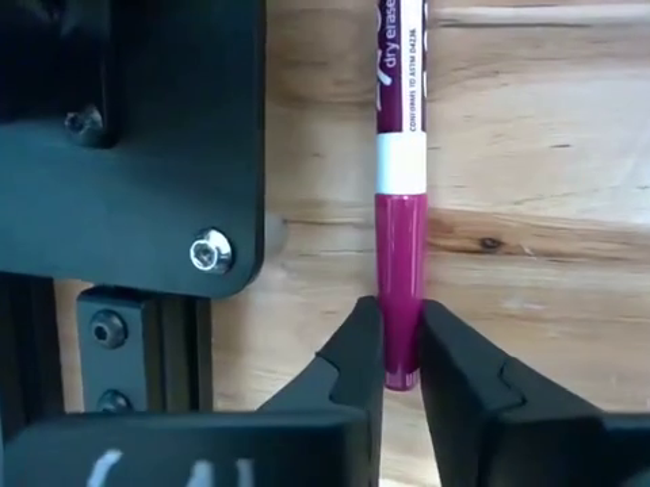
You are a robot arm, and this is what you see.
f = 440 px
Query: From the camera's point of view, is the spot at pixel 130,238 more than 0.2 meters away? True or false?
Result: false
